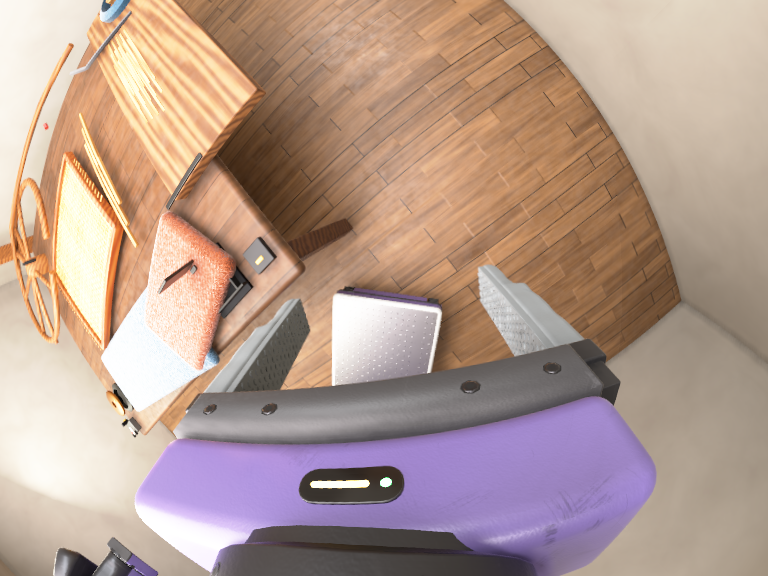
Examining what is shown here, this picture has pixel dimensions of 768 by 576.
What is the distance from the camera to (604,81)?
0.850 meters

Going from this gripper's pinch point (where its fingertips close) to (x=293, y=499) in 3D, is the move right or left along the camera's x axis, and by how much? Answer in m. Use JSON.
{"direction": "left", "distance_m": 0.020}

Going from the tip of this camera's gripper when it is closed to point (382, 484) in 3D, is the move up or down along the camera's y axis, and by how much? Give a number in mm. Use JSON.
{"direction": "down", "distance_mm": 25}

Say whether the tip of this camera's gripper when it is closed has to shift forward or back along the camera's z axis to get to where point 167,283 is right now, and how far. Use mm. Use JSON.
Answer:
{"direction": "forward", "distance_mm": 476}

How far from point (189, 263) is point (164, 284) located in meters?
0.115

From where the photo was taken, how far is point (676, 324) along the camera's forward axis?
118.1 cm

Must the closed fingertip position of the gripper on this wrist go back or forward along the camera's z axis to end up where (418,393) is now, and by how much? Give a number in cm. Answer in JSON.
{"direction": "back", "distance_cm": 11.8}

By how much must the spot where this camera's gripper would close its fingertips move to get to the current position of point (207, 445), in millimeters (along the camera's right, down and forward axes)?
(-47, 30, -128)

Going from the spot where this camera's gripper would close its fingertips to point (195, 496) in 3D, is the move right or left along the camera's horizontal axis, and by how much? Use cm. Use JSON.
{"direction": "left", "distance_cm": 4.2}

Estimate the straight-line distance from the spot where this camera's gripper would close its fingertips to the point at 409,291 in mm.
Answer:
1364

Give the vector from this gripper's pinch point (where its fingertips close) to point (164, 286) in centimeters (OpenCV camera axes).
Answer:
(-58.2, -1.2, 46.8)

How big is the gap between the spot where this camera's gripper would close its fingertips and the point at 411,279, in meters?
1.342

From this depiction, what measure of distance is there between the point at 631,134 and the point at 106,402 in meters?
4.707

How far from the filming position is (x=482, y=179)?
4.254 ft

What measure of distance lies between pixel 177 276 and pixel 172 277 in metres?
0.044

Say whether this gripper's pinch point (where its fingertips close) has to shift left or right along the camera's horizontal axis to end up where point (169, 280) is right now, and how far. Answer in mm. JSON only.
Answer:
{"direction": "left", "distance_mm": 568}

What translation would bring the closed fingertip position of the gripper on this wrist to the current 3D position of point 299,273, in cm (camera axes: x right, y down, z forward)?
(-23.6, -4.8, 62.6)

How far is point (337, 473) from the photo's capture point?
47 mm

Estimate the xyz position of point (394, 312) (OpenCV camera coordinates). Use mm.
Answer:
(48, 112, 1388)

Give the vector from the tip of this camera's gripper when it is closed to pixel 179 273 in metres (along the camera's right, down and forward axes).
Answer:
(-0.569, -0.048, 0.520)
